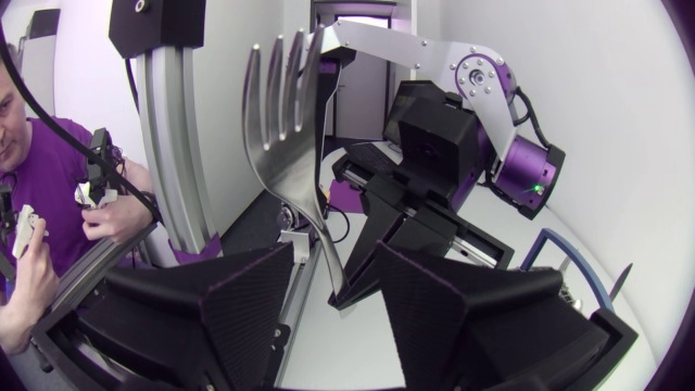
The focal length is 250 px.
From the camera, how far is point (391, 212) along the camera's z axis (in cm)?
16.0

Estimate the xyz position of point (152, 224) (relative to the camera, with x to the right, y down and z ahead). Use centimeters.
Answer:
(-48.3, 10.8, 50.7)

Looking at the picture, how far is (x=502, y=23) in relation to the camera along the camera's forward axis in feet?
3.267

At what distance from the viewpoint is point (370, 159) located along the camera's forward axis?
116.6 cm

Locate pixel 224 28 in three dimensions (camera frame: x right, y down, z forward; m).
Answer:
(-0.881, -1.202, 1.500)

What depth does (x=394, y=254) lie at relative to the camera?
95 mm

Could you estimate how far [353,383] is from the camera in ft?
0.890

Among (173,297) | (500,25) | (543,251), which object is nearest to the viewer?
(173,297)

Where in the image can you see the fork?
(288, 120)

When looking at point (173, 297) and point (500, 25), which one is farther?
point (500, 25)

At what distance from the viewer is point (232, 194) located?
198.8 centimetres

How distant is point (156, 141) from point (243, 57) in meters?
2.162

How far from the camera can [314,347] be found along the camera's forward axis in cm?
33.5

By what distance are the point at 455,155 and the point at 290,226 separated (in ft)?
1.280

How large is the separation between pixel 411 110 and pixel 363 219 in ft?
1.911

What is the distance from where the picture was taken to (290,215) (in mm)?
452

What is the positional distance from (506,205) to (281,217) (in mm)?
808

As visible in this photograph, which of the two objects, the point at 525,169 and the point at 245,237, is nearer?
the point at 525,169
